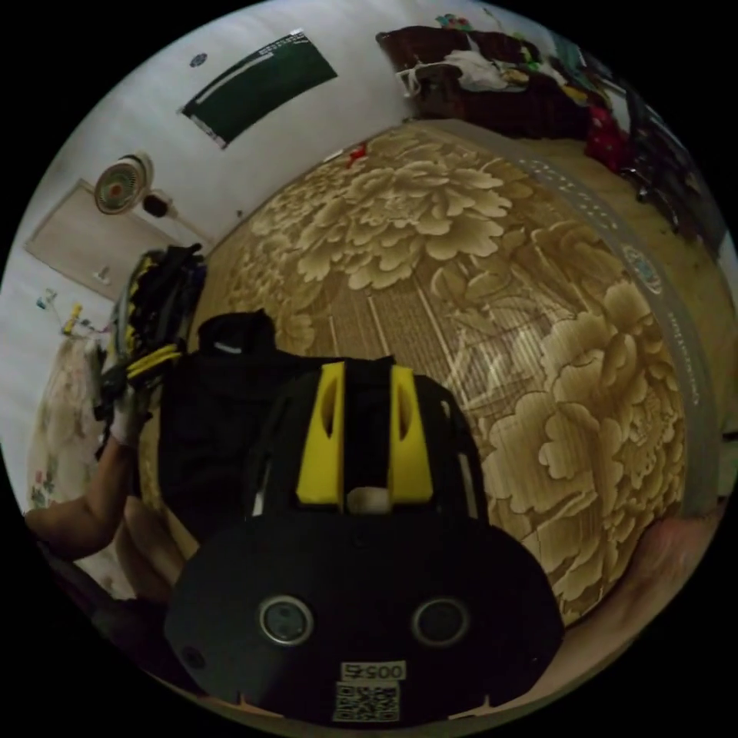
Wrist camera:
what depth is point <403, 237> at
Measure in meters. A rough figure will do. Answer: Roughly 0.24 meters.
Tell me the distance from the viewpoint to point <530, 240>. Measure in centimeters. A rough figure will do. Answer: It's about 17 centimeters away.
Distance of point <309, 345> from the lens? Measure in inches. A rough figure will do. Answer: It's about 10 inches away.
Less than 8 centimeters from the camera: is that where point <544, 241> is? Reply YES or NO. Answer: NO.
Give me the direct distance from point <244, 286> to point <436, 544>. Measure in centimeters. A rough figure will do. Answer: About 48 centimeters.
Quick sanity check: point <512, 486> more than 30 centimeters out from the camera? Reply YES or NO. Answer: NO.
